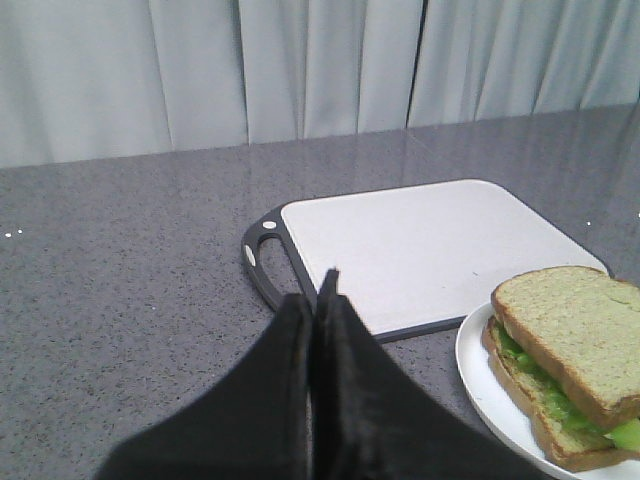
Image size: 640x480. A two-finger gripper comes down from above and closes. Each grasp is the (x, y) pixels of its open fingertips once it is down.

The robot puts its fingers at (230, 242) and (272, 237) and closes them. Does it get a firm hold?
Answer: No

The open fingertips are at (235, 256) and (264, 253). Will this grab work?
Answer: Yes

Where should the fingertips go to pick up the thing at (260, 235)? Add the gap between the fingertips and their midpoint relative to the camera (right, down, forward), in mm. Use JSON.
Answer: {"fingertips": [[232, 261], [267, 258]], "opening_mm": 36, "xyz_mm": [-73, 44, 509]}

